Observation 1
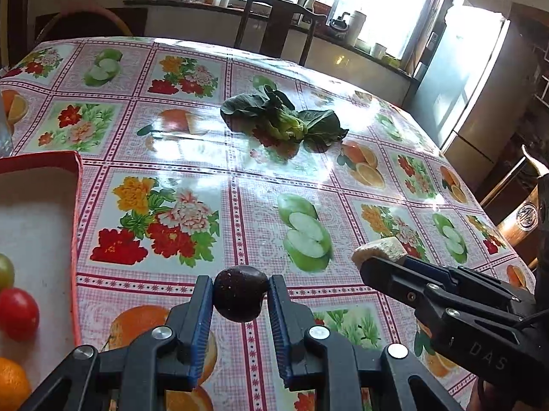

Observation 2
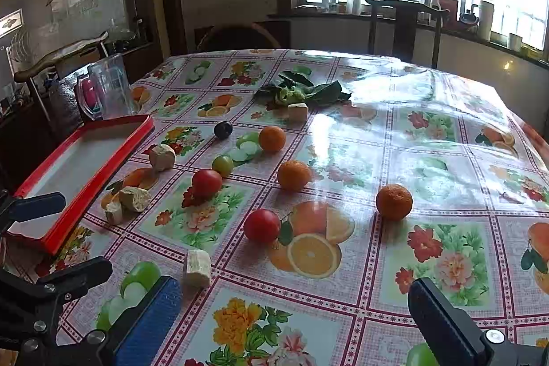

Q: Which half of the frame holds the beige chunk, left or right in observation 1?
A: right
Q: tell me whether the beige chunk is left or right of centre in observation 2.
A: left
